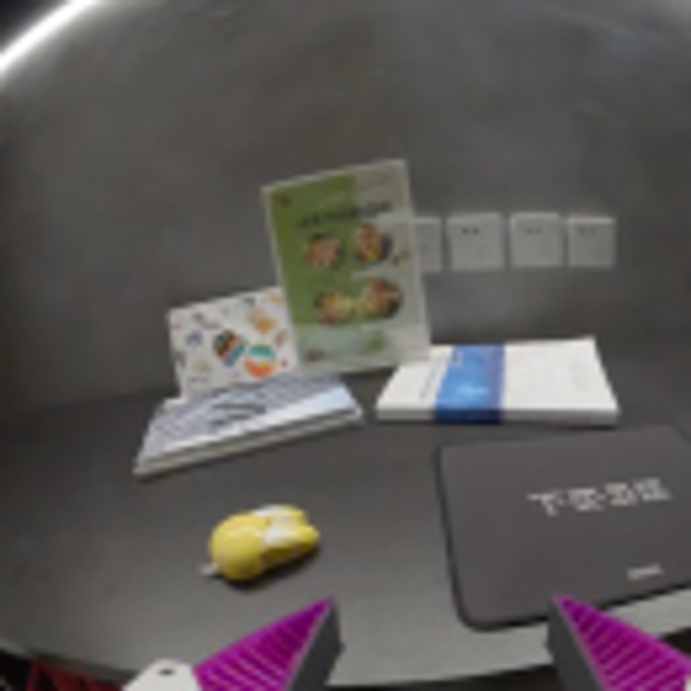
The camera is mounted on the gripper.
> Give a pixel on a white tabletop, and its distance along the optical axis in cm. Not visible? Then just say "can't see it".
can't see it
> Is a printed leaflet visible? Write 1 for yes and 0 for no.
1
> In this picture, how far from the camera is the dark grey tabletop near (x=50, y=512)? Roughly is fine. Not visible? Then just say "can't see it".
Approximately 47 centimetres
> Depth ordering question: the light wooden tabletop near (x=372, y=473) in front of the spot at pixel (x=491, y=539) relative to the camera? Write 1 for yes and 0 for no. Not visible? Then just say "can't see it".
can't see it
